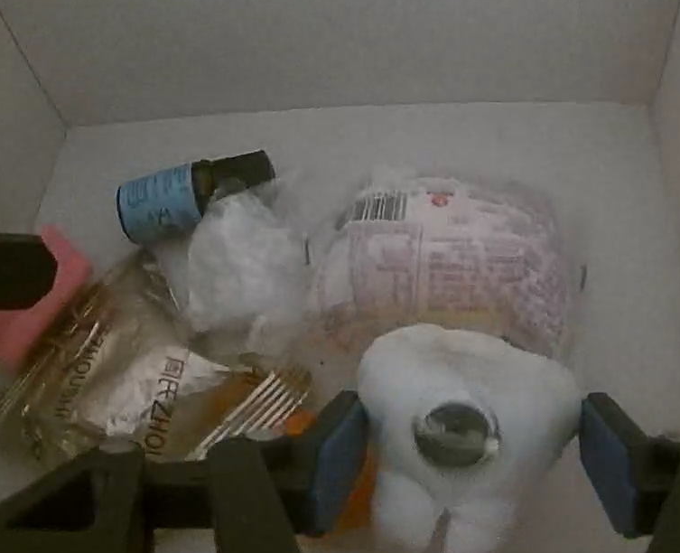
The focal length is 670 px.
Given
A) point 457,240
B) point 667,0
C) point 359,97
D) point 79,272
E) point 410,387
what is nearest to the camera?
point 410,387

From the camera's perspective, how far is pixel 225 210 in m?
0.236

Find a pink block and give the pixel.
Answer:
(39, 307)

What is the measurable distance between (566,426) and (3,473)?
210 millimetres

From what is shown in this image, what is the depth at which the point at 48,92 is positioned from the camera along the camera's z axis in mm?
291

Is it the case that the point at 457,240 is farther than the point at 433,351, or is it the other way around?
the point at 457,240

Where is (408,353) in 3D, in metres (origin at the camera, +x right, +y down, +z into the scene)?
(0.014, 0.016, 0.141)

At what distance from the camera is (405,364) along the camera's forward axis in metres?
0.140

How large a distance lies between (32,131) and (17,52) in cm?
3.7

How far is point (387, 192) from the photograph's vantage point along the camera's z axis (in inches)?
7.86

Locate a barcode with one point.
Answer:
[378, 207]

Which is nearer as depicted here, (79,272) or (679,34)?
(679,34)

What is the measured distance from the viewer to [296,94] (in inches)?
11.05

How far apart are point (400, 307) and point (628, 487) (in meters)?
0.094

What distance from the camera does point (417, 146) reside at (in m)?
0.268

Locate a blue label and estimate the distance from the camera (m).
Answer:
(179, 194), 0.247 m

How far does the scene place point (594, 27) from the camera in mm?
228

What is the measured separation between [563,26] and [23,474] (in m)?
0.265

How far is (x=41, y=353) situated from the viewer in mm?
225

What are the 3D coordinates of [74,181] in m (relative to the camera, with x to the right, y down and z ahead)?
(-0.125, -0.042, 0.295)

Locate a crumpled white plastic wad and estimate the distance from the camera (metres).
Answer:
(242, 267), 0.227 metres
